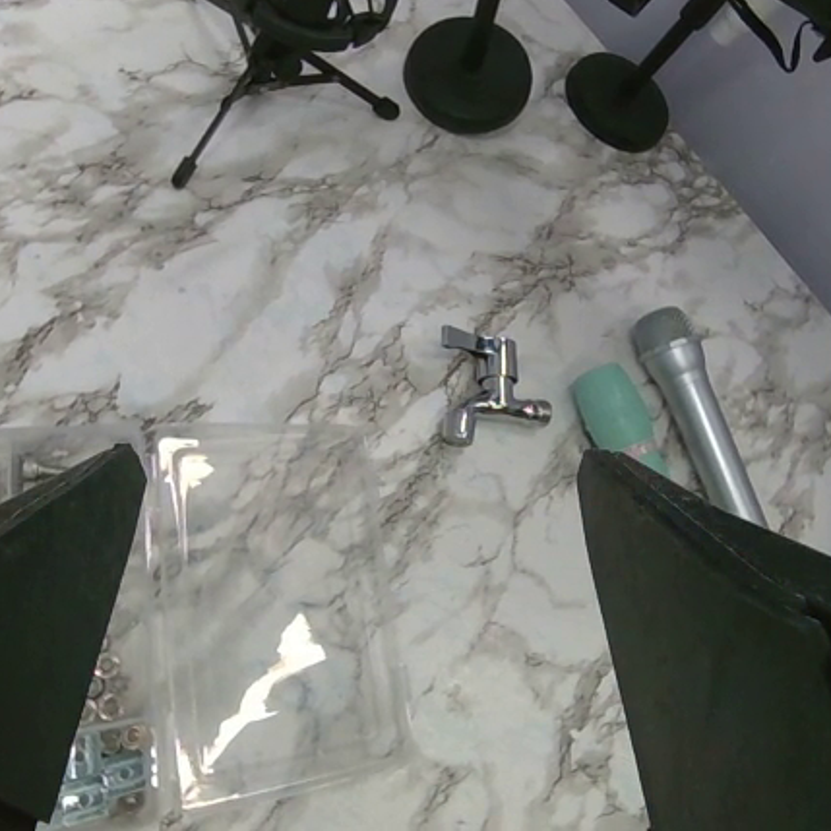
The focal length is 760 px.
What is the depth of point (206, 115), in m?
0.559
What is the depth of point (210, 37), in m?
0.589
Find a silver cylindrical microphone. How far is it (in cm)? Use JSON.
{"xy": [665, 338], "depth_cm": 58.8}
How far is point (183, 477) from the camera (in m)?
0.451
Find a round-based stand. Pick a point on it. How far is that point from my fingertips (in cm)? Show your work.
Where the fingertips would meet: pixel (363, 471), depth ~ 14.9 cm
Round-based stand: pixel (458, 99), depth ~ 64.0 cm
Forward = object depth - fingertip depth = 64.0 - 14.9 = 49.1 cm
Right of the fingertips ~ 5.8 cm
Down from the fingertips ~ -25.2 cm
Straight-line distance = sqrt(forward**2 + right**2 + down**2) = sqrt(49.1**2 + 5.8**2 + (-25.2)**2) = 55.5 cm
